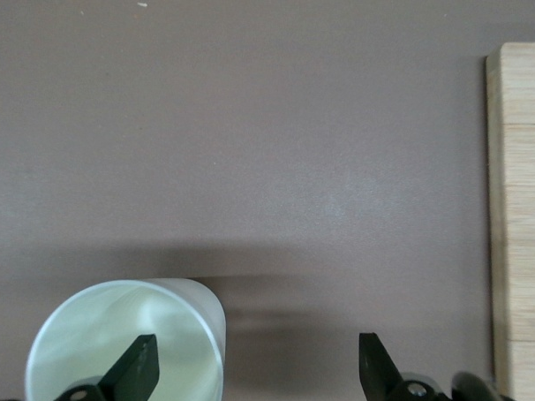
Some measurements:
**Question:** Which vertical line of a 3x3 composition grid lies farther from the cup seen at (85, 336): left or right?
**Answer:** right

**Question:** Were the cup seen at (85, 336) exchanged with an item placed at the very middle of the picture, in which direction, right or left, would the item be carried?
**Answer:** left

